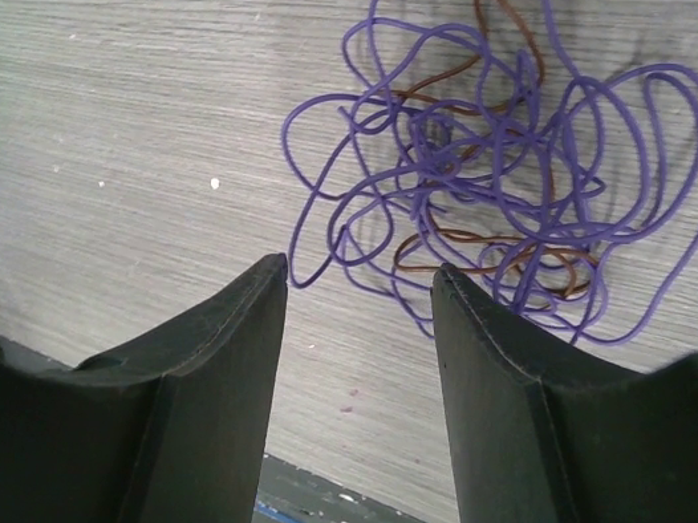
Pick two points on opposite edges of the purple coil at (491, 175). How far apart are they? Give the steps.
True size ≈ 13.0 cm
Opposite edges: (362, 89), (665, 292)
Apparent size = √((665 - 362)² + (292 - 89)²) = 365 px
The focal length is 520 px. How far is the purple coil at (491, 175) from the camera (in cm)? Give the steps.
Distance = focal length · true size / apparent size = 520 · 13.0 / 365 = 18.5 cm
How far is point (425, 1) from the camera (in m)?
0.172
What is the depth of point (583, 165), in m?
0.174
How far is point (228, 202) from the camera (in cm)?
24.8
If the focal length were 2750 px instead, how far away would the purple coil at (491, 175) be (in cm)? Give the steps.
Distance = focal length · true size / apparent size = 2750 · 13.0 / 365 = 97.9 cm
